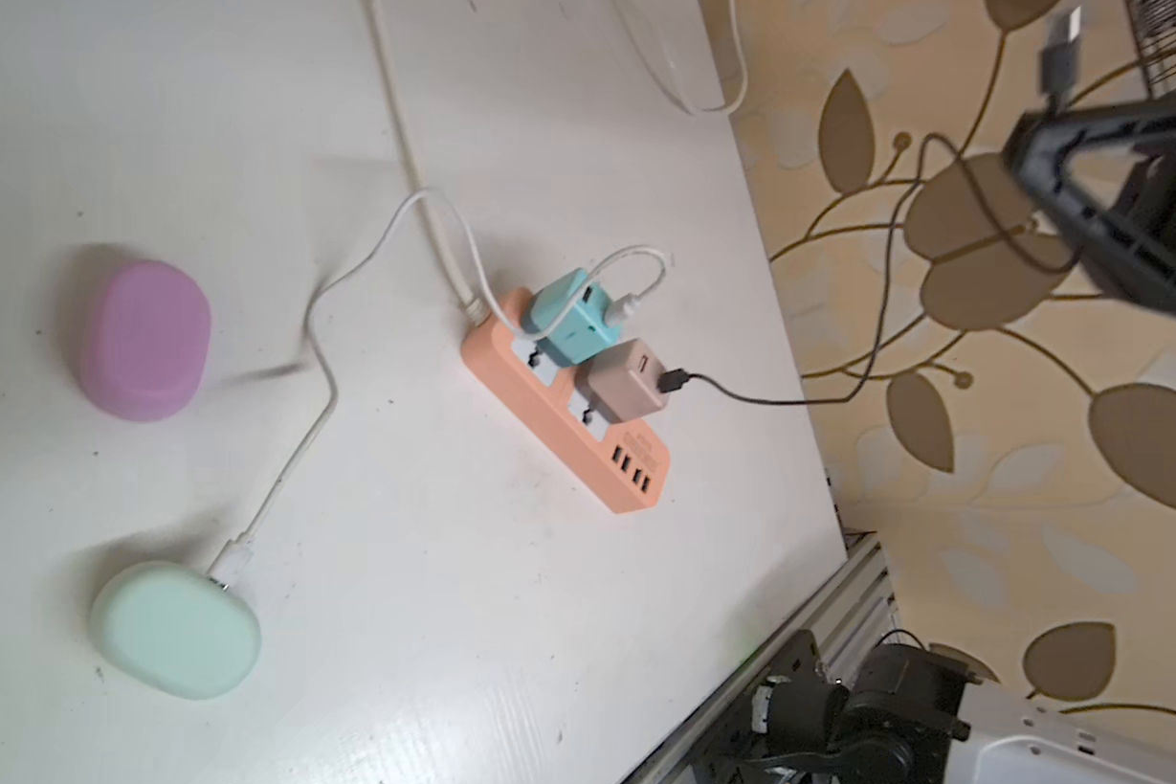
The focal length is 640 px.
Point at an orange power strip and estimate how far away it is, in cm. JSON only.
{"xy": [616, 456], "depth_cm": 41.6}
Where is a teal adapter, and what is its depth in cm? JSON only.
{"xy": [578, 336], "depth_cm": 36.0}
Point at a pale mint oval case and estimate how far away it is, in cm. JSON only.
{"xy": [176, 631], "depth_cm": 23.8}
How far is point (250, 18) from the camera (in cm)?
32.2
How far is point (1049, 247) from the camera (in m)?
0.58
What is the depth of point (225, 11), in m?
0.31
